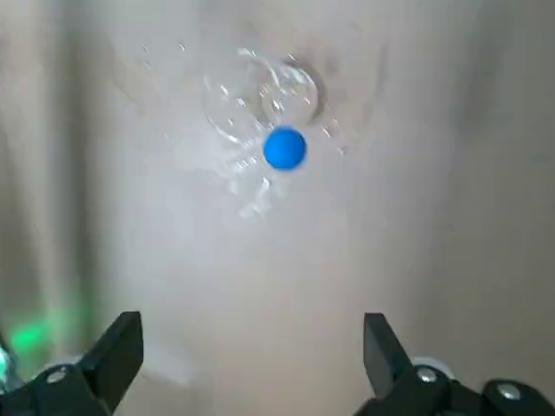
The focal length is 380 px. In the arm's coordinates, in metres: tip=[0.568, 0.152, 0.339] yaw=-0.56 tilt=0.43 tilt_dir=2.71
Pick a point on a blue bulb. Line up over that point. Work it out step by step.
Blue bulb: at (285, 149)
Spot straight below the gripper: (383, 186)
Offset right in the picture: about -0.045 m
Offset up in the picture: about 0.059 m
Picture right, in the arm's axes = (cos(yaw), sin(yaw)) = (cos(-0.56), sin(-0.56)) = (0.847, -0.531)
Picture up, in the arm's axes = (-sin(yaw), cos(yaw)) = (0.531, 0.847)
Move = offset right * picture right + offset up * picture up = -0.045 * (0.847, -0.531) + 0.059 * (0.531, 0.847) = (-0.007, 0.074) m
Goal = tip + move = (0.568, 0.152) + (-0.007, 0.074) = (0.561, 0.226) m
Distance to move = sqrt((-0.007)^2 + 0.074^2) = 0.074 m
Lined up before moving (within 0.02 m)? 0.074 >= 0.02, so no
